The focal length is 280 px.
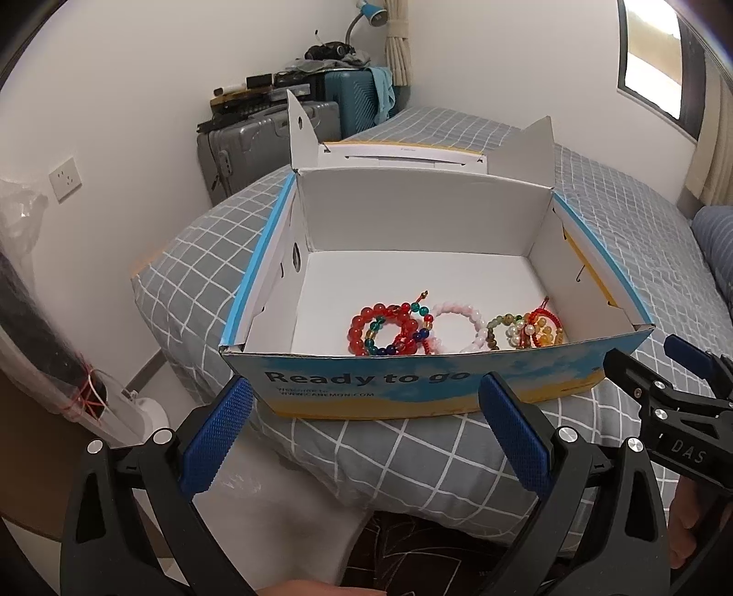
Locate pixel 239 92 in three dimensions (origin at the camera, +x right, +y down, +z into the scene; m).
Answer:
(-0.385, -0.646, 0.629)

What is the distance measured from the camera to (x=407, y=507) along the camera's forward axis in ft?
0.71

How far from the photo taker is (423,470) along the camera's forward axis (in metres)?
0.21

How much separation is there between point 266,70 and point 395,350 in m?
1.07

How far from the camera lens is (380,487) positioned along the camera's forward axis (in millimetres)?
220

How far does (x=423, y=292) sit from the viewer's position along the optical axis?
31.8cm

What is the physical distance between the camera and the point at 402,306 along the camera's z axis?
29.2 cm

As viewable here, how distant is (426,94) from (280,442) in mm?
1435

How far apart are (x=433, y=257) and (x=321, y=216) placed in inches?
6.15

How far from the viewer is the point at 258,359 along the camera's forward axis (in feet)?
0.47

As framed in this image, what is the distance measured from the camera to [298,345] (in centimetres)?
27.9

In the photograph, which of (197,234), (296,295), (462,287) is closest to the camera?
(296,295)

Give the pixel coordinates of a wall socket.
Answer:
(67,179)

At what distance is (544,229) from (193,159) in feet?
3.11

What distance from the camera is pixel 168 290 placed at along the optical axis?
13.41 inches

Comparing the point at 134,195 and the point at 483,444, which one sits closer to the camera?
the point at 483,444

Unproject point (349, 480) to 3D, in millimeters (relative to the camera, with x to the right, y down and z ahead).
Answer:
(-14, 173, 233)

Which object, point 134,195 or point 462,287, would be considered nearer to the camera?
point 462,287
